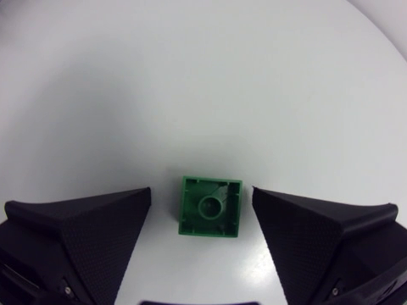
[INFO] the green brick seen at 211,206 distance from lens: 10.8 cm.
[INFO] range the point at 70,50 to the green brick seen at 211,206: 18.7 cm.
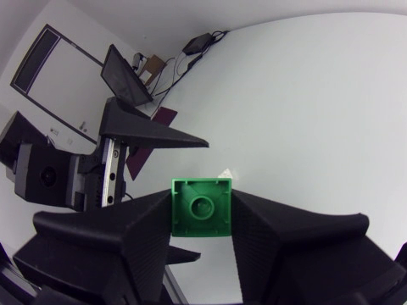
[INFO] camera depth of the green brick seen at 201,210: 10.2 cm.
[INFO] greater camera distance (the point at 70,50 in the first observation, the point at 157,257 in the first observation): The point at 70,50 in the first observation.
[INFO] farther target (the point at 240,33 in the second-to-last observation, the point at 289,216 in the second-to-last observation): The point at 240,33 in the second-to-last observation.
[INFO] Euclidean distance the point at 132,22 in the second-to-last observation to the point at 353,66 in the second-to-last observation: 24.0 cm.
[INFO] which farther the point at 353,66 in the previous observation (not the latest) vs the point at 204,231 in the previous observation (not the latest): The point at 353,66 in the previous observation (not the latest).
